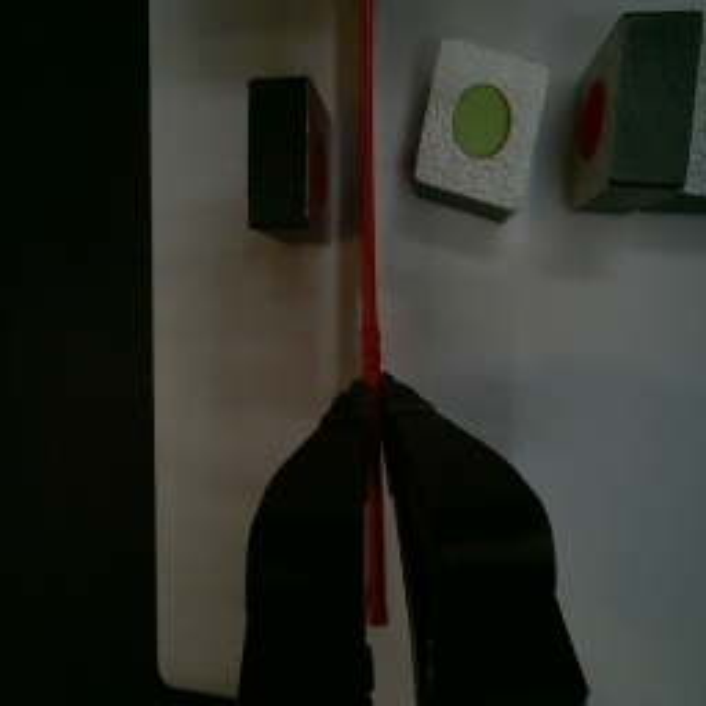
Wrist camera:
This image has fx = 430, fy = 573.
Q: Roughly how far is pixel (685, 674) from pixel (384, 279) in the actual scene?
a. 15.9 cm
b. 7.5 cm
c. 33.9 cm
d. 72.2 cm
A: a
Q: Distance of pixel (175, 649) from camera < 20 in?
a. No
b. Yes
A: b
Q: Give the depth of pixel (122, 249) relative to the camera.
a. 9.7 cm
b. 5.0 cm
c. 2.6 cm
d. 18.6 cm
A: d
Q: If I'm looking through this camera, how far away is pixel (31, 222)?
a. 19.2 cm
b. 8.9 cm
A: a
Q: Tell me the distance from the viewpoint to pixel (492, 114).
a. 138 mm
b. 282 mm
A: a
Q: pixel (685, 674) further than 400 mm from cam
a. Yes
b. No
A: b
